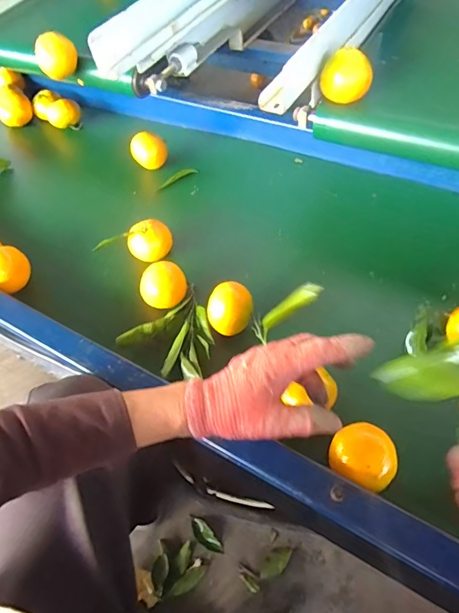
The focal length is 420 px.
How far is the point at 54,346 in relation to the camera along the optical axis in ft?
1.696

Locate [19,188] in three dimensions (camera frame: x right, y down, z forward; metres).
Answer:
(-0.403, -0.226, 0.808)

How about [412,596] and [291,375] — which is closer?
[291,375]

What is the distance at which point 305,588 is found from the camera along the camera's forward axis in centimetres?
71.7

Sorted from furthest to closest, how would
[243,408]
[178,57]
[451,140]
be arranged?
[178,57]
[451,140]
[243,408]

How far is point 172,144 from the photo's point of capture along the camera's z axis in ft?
2.570

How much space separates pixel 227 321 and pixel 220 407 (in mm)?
179

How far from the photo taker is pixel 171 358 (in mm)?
524

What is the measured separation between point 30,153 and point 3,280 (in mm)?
391

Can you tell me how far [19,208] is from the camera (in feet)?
2.571

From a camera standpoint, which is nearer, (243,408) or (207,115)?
(243,408)

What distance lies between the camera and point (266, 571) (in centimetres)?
73.8

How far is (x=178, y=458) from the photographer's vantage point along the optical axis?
0.830 m

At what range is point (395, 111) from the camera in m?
0.553

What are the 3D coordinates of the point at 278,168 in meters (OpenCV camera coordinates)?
(0.085, -0.241, 0.738)

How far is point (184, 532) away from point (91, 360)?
47.4 cm

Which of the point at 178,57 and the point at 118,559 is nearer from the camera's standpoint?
the point at 118,559

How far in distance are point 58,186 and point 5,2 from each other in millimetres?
395

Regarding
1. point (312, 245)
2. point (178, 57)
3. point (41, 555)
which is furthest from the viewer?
point (178, 57)

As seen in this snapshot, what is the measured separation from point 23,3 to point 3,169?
35.5cm

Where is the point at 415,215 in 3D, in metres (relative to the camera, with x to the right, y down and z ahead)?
(0.287, -0.140, 0.650)

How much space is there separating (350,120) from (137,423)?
1.506 ft

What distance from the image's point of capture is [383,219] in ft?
2.117
